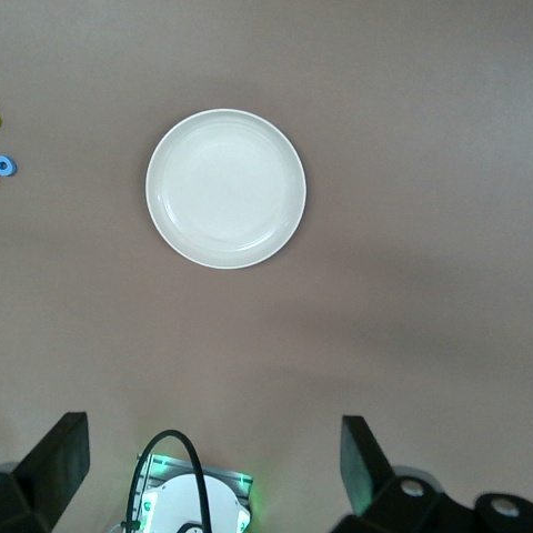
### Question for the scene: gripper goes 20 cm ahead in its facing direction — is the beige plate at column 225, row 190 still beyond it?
yes

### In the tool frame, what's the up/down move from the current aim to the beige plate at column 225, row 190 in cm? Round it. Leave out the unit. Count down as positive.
-11

